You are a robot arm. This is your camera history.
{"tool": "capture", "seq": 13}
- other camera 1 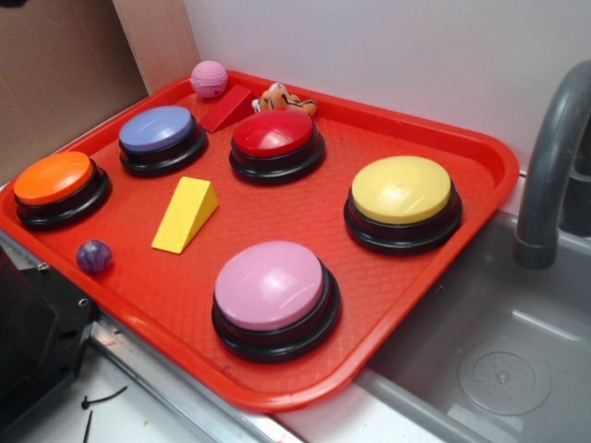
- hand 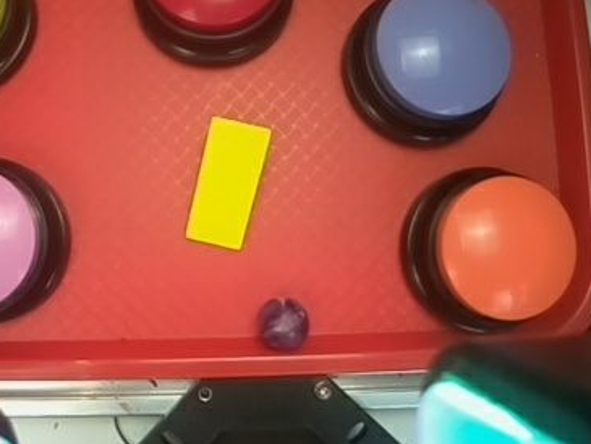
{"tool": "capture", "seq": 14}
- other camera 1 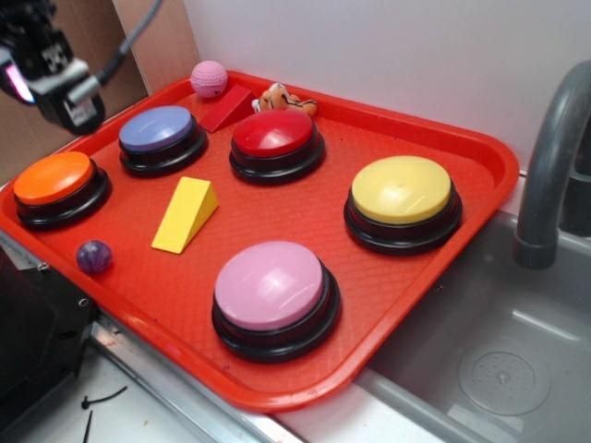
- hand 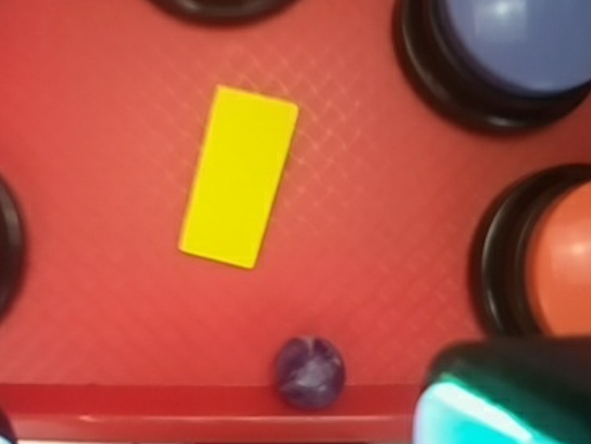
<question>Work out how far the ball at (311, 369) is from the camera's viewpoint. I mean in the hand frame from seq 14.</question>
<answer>0.186 m</answer>
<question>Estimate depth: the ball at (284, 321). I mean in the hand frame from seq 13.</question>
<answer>0.259 m</answer>
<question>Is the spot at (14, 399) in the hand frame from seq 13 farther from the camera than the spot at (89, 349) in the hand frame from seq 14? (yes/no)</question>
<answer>Yes</answer>
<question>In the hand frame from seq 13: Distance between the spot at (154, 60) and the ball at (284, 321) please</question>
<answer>0.156 m</answer>
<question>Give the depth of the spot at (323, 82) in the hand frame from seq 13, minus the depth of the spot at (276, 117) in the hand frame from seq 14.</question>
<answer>0.099 m</answer>
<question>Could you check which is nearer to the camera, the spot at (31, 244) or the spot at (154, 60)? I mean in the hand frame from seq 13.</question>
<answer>The spot at (31, 244)</answer>
